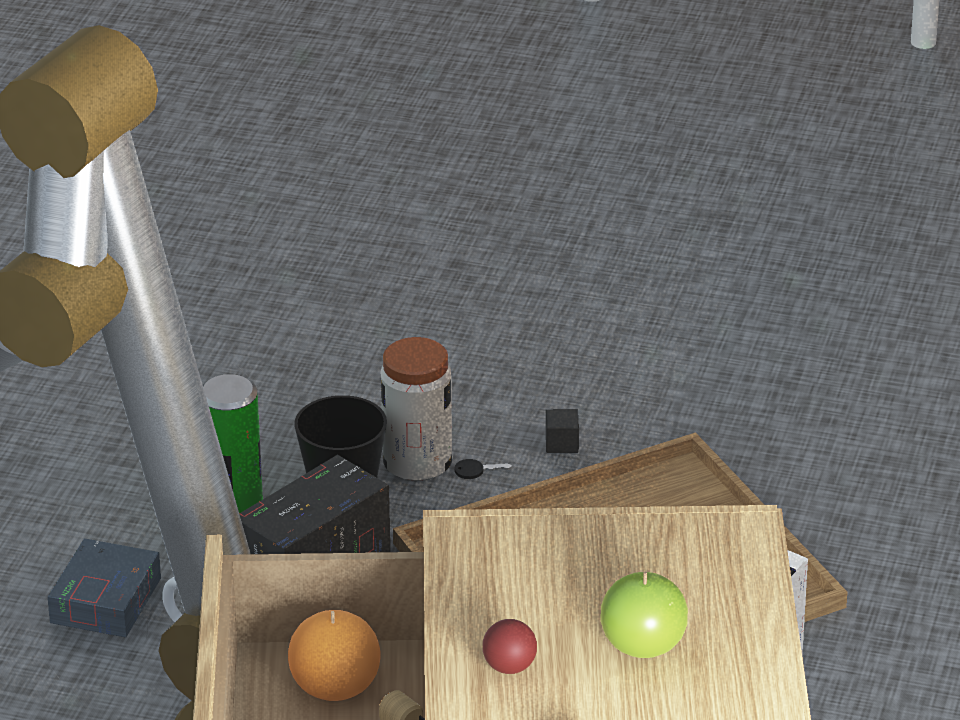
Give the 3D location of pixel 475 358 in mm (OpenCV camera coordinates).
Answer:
(-4, -1, 3593)

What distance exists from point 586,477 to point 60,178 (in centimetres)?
78.4

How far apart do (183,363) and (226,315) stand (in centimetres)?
75.7

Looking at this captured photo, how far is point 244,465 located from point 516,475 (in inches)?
10.42

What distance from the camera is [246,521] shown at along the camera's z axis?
10.666 feet

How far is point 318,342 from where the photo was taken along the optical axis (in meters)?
3.617

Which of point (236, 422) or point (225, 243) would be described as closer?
point (236, 422)

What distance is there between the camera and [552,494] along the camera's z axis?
3405 mm

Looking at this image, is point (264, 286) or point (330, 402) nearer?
point (330, 402)

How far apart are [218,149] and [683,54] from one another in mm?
537

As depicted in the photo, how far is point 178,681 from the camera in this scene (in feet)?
9.951

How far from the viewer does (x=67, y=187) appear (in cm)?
279.8

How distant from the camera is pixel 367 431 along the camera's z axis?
11.198 feet

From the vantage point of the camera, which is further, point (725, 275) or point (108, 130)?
point (725, 275)

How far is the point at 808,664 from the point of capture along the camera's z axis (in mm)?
3211

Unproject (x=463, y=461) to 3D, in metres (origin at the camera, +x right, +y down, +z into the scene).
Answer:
(-0.015, 0.095, 3.450)

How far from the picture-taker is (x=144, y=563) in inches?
129.22
